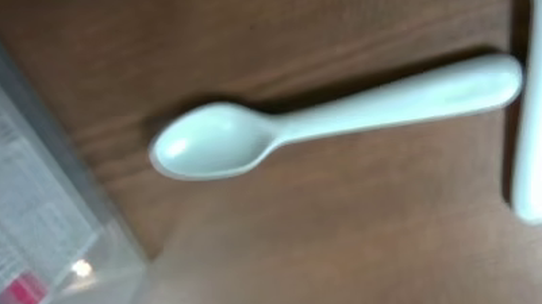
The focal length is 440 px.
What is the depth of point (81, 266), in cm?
19.1
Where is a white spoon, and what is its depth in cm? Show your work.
Location: (218, 141)
Opposite edges: (150, 151), (519, 88)
Span in the image = √((519 - 150)² + (151 - 88)²) = 374 px
Physical span ≈ 16.6 cm
Distance = focal length × physical span / span in the image = 440 × 16.6 / 374 = 19.5 cm
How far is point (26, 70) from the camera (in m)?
0.20
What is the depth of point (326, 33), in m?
0.18
